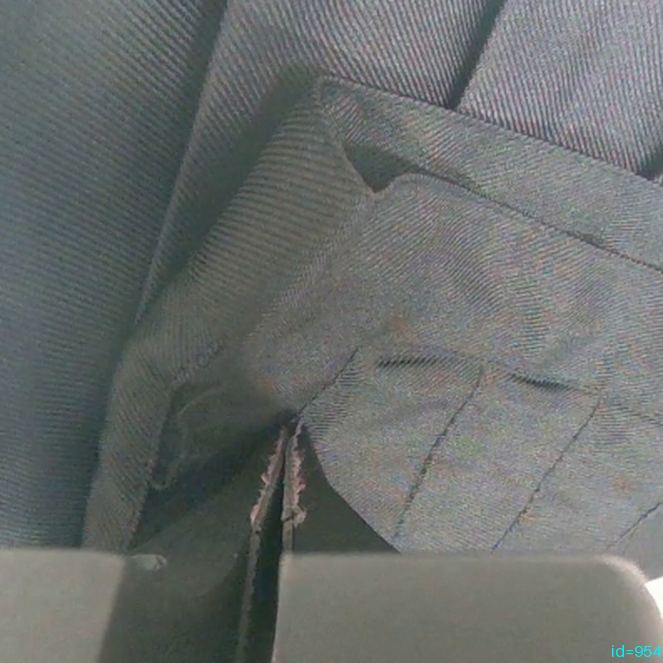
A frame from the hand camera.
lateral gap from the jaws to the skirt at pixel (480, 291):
right by 4.1 centimeters
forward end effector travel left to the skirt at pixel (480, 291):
1.7 centimeters
